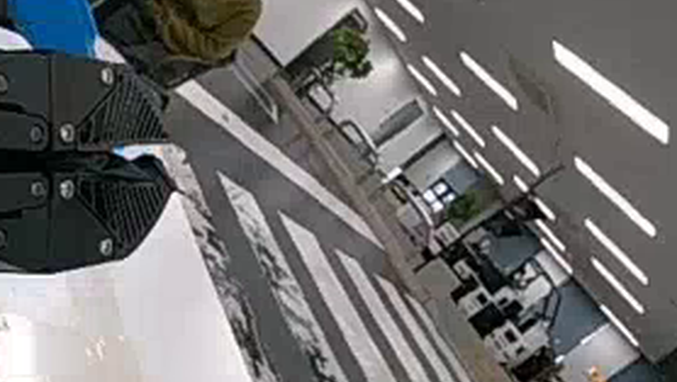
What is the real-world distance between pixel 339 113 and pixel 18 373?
23.868 ft

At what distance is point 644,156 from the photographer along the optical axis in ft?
15.533

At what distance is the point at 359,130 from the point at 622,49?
13.775 feet

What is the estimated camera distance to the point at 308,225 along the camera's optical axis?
15.405 ft

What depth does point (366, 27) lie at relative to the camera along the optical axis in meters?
7.258

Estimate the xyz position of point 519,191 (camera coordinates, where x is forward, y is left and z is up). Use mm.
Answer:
(7557, -2584, 10)

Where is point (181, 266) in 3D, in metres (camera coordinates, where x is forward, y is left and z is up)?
(0.571, 0.168, -0.080)

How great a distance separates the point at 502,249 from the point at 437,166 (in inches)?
80.56

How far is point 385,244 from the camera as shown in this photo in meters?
7.368

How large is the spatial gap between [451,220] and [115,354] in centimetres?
745.5

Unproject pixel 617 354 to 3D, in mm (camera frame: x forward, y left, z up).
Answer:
(9184, -4762, -2778)

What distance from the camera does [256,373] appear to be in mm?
2204

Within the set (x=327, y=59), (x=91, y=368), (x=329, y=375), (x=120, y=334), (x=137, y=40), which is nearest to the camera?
(x=91, y=368)

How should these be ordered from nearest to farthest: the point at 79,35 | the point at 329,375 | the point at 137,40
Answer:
the point at 79,35, the point at 137,40, the point at 329,375

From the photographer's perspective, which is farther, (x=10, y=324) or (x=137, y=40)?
(x=137, y=40)

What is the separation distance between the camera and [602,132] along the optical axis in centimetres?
517.3

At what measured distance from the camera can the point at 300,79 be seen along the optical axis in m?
7.337

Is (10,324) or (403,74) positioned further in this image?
(403,74)

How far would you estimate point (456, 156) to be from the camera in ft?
24.881

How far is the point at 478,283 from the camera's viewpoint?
8.799 meters

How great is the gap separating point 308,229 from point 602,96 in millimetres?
2827

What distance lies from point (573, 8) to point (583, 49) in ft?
1.525

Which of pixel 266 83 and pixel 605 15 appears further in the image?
pixel 266 83
